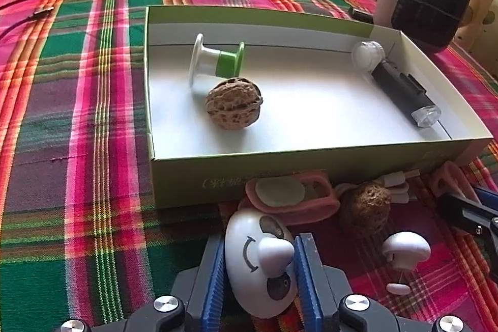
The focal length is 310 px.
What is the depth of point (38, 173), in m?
0.135
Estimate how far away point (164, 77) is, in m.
0.198
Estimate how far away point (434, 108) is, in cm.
21.8
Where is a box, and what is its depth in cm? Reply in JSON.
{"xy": [325, 114], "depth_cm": 21.0}
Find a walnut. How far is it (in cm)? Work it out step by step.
Location: (234, 101)
Endpoints: (210, 118), (259, 89)
Size in pixels = √((259 − 210)² + (118 − 89)²) = 57 px
Real size ≈ 3.1 cm
Depth = focal length × real size ÷ size in pixels = 310 × 3.1 ÷ 57 = 16.9 cm
